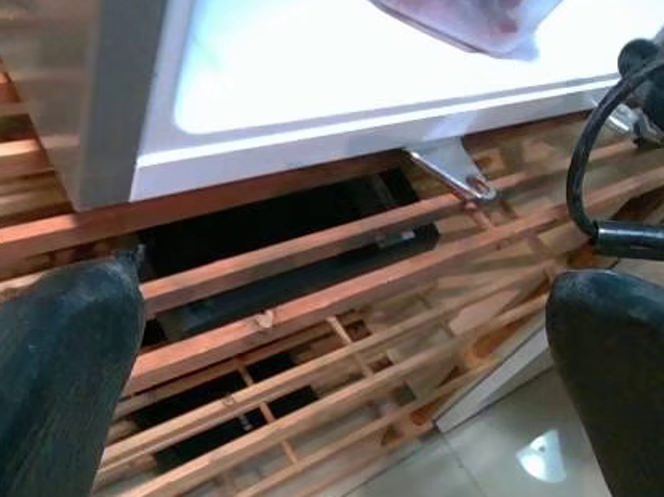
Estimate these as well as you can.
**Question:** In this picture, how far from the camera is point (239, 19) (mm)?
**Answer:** 309

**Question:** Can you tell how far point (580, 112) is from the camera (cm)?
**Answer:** 43.7

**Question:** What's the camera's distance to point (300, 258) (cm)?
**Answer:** 28.4

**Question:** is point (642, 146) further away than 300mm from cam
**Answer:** yes

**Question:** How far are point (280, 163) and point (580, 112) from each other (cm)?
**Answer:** 25.0

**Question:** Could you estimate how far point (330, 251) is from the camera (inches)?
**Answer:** 11.7

